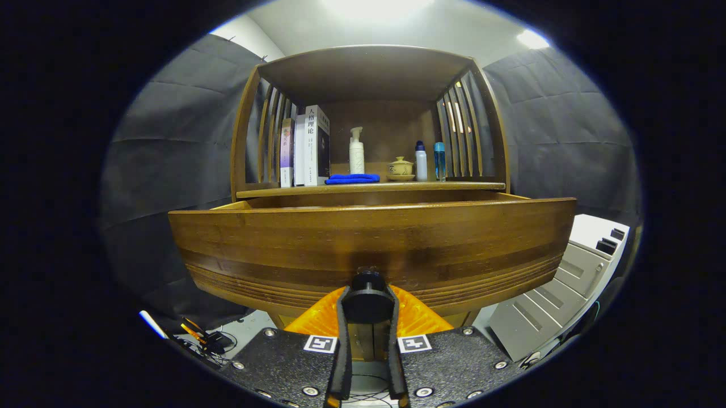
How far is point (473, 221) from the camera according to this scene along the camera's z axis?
5.29 inches

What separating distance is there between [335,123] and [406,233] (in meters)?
0.614

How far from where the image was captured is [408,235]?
0.466 ft

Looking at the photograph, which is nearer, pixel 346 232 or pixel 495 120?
pixel 346 232

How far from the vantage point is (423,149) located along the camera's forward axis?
508 mm

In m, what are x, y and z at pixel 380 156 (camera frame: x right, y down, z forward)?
(0.046, -0.222, 0.619)

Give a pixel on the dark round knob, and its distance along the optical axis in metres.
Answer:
(367, 299), 0.117 metres

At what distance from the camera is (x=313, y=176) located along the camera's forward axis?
46.5 cm

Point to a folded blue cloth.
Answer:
(353, 179)

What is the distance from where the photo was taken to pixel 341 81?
0.423 metres

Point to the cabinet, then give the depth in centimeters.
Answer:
(371,73), 38.3 centimeters

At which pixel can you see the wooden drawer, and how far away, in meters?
(371, 243), 0.147 meters

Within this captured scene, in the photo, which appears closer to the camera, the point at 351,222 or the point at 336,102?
the point at 351,222

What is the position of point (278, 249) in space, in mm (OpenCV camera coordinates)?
(-82, 39, 154)

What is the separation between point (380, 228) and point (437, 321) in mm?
88

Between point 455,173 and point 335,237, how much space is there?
50.1 centimetres

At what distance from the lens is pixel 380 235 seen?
0.145 meters

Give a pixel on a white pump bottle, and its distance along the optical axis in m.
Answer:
(355, 151), 0.515 m

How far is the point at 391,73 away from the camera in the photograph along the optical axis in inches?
15.07

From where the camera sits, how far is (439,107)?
545 millimetres

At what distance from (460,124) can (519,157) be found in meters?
0.748

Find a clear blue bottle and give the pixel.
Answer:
(439, 160)

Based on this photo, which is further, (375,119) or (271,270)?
(375,119)
